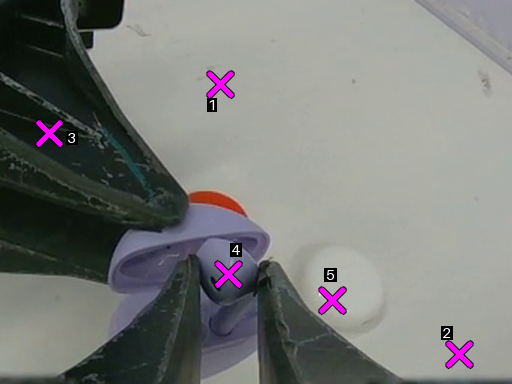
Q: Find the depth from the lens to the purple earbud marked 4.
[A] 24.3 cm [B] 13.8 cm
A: B
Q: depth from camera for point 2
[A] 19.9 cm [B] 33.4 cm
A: B
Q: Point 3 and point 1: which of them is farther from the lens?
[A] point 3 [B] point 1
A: B
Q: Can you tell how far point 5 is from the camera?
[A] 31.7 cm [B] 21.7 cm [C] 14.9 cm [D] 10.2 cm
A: A
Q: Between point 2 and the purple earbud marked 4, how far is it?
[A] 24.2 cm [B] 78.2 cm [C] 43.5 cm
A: A
